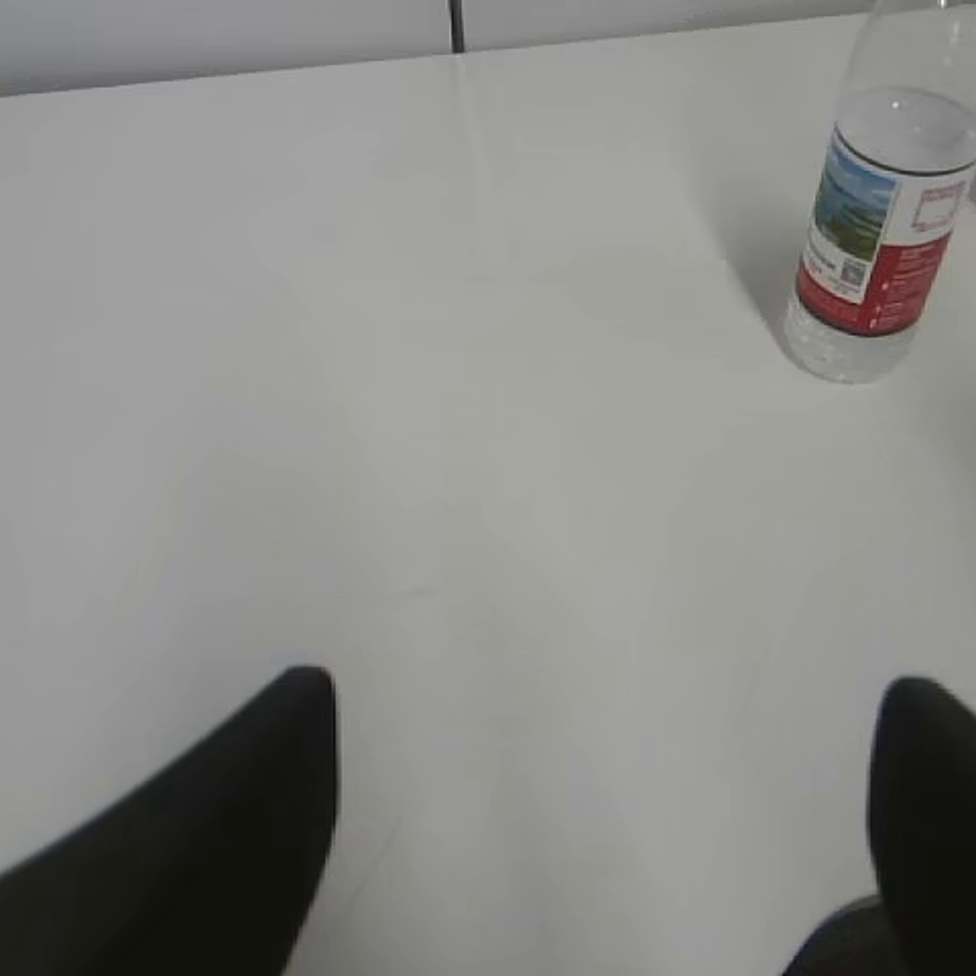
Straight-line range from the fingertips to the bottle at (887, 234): 34 centimetres.
